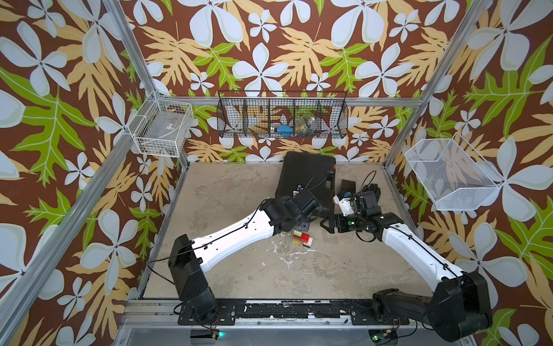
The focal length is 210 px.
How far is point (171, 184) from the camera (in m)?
1.110
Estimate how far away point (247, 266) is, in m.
0.867
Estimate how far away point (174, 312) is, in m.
0.725
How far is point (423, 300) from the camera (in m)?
0.522
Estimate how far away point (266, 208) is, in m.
0.524
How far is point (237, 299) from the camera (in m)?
0.800
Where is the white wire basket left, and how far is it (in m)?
(159, 127), 0.869 m
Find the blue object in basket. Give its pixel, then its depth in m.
(284, 129), 0.959 m
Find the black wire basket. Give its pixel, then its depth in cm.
(257, 114), 97.5 cm
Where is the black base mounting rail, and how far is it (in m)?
(357, 312), 0.752 m
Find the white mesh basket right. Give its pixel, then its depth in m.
(452, 174), 0.804 m
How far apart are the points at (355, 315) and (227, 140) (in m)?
0.975
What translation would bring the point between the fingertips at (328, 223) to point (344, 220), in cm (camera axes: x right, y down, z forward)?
3.2, -2.6, -10.0
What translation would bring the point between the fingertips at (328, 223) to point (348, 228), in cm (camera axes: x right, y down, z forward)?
4.3, -0.1, -10.7
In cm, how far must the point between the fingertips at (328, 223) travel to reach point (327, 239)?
13.2
